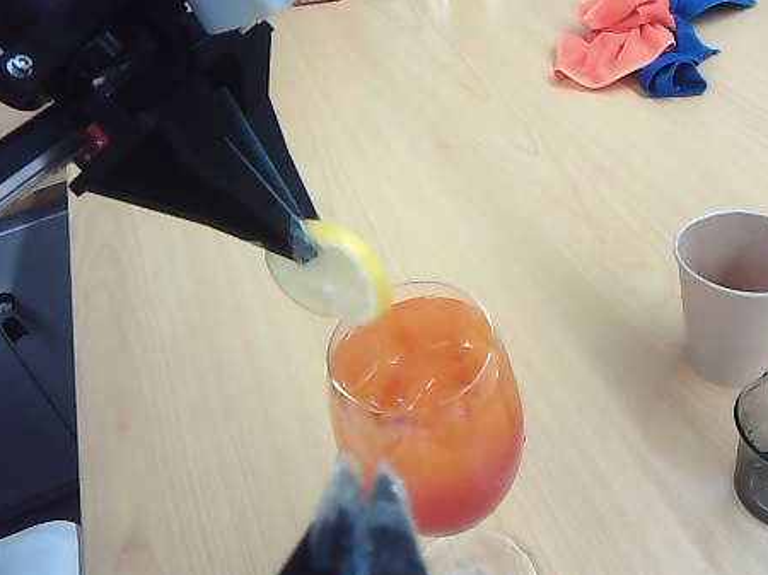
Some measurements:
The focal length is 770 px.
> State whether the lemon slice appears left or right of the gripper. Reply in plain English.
Left, I think.
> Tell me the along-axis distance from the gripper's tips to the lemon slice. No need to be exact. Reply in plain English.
17 centimetres along the approach axis.
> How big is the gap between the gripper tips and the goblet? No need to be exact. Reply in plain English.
I estimate 19 centimetres.
